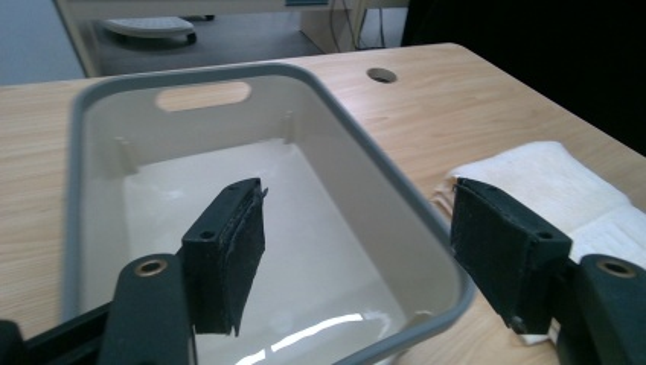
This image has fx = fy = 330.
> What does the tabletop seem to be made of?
Light wood or wood laminate.
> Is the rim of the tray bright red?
No, it's grey.
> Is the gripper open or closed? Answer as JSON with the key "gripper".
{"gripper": "open"}
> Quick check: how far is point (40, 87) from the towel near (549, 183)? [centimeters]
The distance of point (40, 87) from the towel near (549, 183) is about 56.2 cm.
